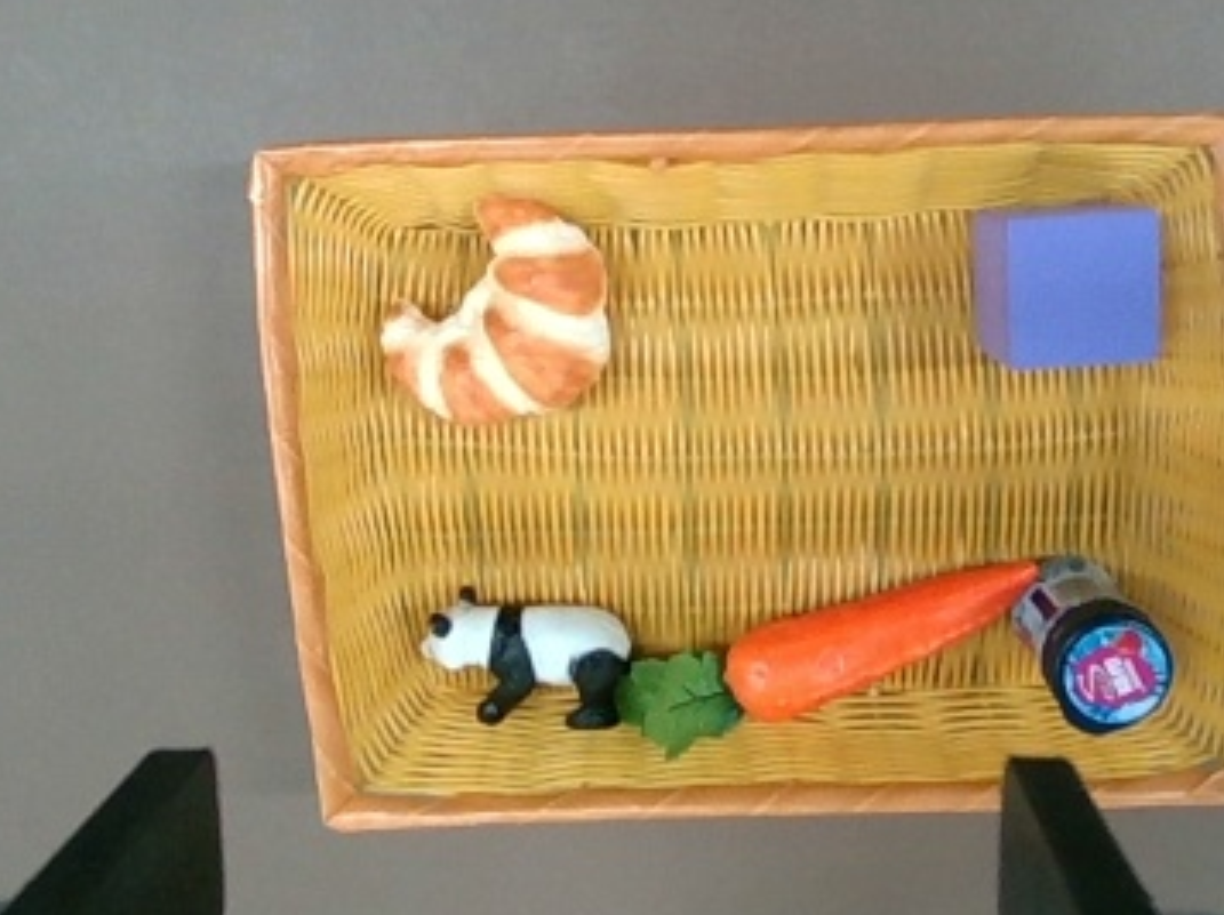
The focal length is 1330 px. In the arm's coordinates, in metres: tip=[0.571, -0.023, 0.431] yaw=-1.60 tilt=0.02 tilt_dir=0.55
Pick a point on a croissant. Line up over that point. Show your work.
Croissant: at (526, 344)
Going straight down, the gripper lands at: (682, 404)
Offset right in the picture ≈ -0.062 m
Offset up in the picture ≈ 0.032 m
Picture right, in the arm's axes = (cos(yaw), sin(yaw)) = (cos(-1.60), sin(-1.60)) = (-0.029, -1.000)
Picture up, in the arm's axes = (-sin(yaw), cos(yaw)) = (1.000, -0.029)
Move = offset right * picture right + offset up * picture up = -0.062 * (-0.029, -1.000) + 0.032 * (1.000, -0.029) = (0.034, 0.061) m
Target = tip + move = (0.571, -0.023) + (0.034, 0.061) = (0.605, 0.038) m
Length of the move = sqrt(0.034^2 + 0.061^2) = 0.070 m
Lined up before moving (within 0.02 m)? 0.070 >= 0.02, so no
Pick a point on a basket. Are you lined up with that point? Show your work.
Basket: at (800, 436)
Going straight down, the gripper lands at: (682, 404)
Offset right in the picture ≈ 0.051 m
Offset up in the picture ≈ -0.016 m
Picture right, in the arm's axes = (cos(yaw), sin(yaw)) = (cos(-1.60), sin(-1.60)) = (-0.029, -1.000)
Picture up, in the arm's axes = (-sin(yaw), cos(yaw)) = (1.000, -0.029)
Move = offset right * picture right + offset up * picture up = 0.051 * (-0.029, -1.000) + (-0.016) * (1.000, -0.029) = (-0.017, -0.051) m
Target = tip + move = (0.571, -0.023) + (-0.017, -0.051) = (0.554, -0.074) m
Length of the move = sqrt((-0.017)^2 + (-0.051)^2) = 0.054 m
Lined up (within 0.02 m)? 0.054 >= 0.02, so no
